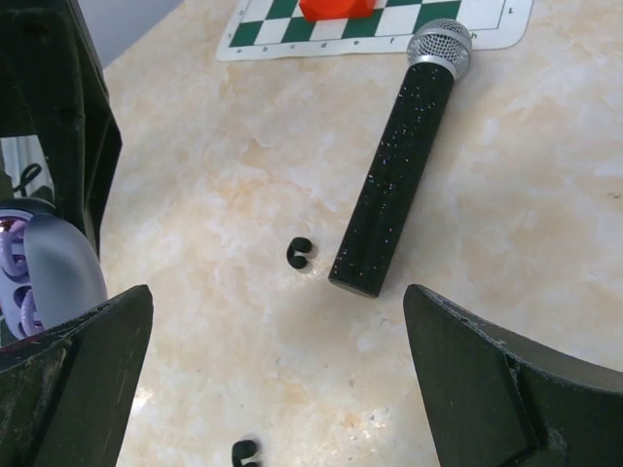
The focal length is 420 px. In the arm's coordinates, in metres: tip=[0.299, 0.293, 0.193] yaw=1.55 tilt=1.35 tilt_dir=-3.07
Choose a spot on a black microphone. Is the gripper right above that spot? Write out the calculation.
Black microphone: at (439, 48)
Spot straight below the gripper: (382, 369)
Offset right in the picture ≈ 0.079 m
Offset up in the picture ≈ 0.225 m
Picture right, in the arm's axes = (cos(yaw), sin(yaw)) = (cos(1.55), sin(1.55)) = (0.021, 1.000)
Picture up, in the arm's axes = (-sin(yaw), cos(yaw)) = (-1.000, 0.021)
Move = offset right · picture right + offset up · picture up = 0.079 · (0.021, 1.000) + 0.225 · (-1.000, 0.021) = (-0.223, 0.084) m
Target = tip + move = (0.299, 0.293) + (-0.223, 0.084) = (0.076, 0.377) m
Distance to move = √((-0.223)² + 0.084²) = 0.238 m
Lined up (within 0.02 m)? 0.238 ≥ 0.02, so no
